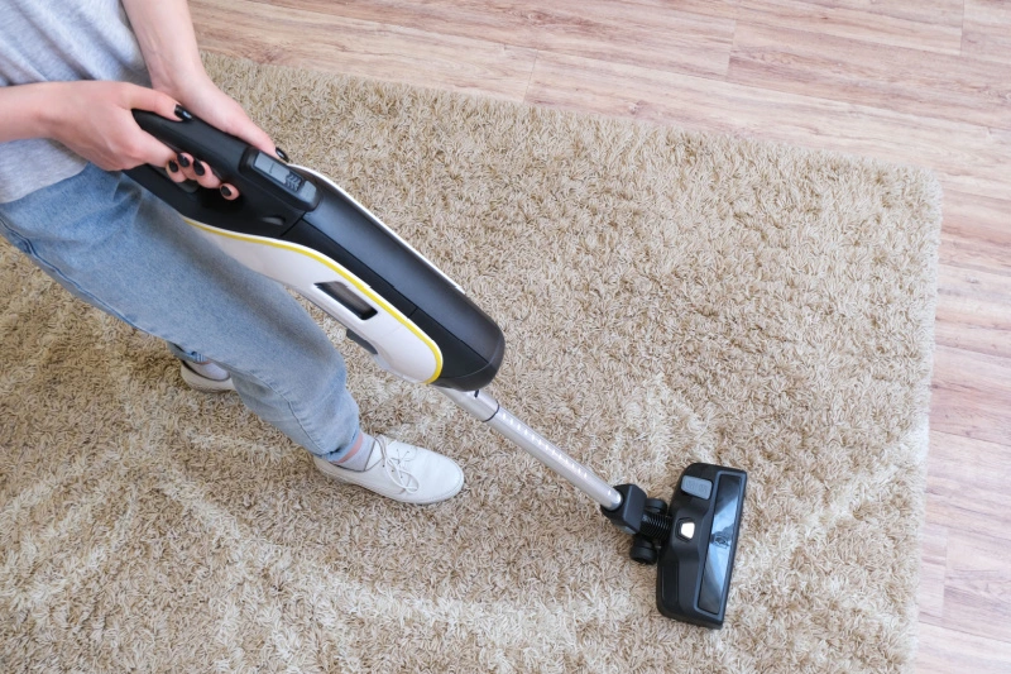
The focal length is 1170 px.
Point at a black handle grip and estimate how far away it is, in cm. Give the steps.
Position in the image: (230, 166)
Opposite edges: (134, 118), (311, 209)
Size in pixels = sqrt((311 - 134)^2 + (209 - 118)^2) = 199 px
True size: about 21.1 cm
Distance from the camera = focal length * true size / size in pixels = 1170 * 21.1 / 199 = 124.1 cm
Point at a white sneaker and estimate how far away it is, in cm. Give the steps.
Position in the image: (402, 473)
Opposite edges: (312, 462), (463, 479)
Size in pixels = sqrt((463 - 312)^2 + (479 - 462)^2) = 152 px
True size: about 23.5 cm
Distance from the camera = focal length * true size / size in pixels = 1170 * 23.5 / 152 = 180.9 cm
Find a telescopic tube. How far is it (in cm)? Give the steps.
Position in the image: (535, 445)
Opposite edges: (436, 387), (621, 503)
Size in pixels = sqrt((621 - 436)^2 + (503 - 387)^2) = 218 px
True size: about 30.3 cm
Distance from the camera = focal length * true size / size in pixels = 1170 * 30.3 / 218 = 162.6 cm
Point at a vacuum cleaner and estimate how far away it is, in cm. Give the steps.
Position in the image: (436, 339)
Opposite edges: (138, 111), (729, 577)
Size in pixels = sqrt((729 - 138)^2 + (577 - 111)^2) = 753 px
True size: about 85.0 cm
Distance from the camera = focal length * true size / size in pixels = 1170 * 85.0 / 753 = 132.1 cm
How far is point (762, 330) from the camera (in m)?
1.93
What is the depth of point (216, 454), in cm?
190.1
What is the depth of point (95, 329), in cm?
199.2
